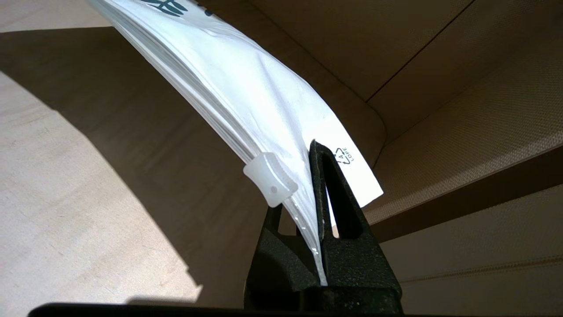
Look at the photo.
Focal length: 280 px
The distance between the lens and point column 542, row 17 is 20.4 centimetres.
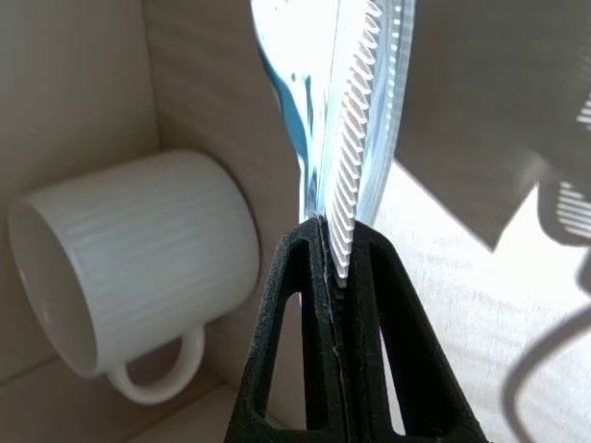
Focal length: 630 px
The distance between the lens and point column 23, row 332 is 34.0 centimetres.
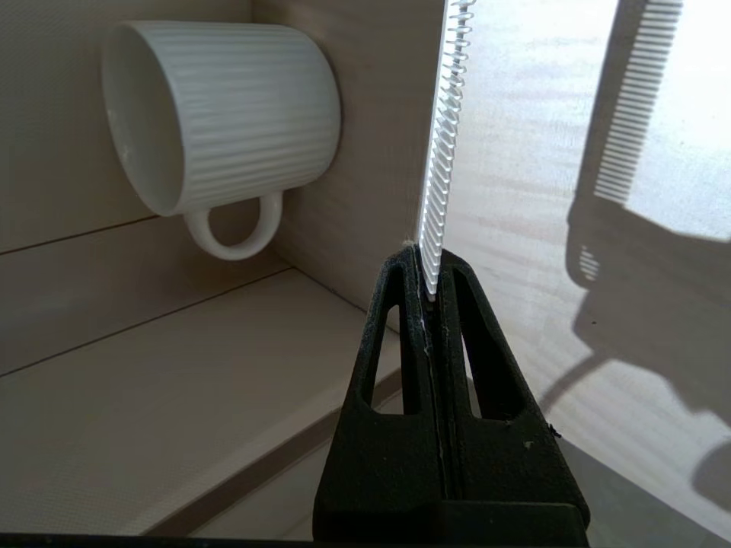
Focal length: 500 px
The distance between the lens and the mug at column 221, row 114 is 23.0 centimetres.
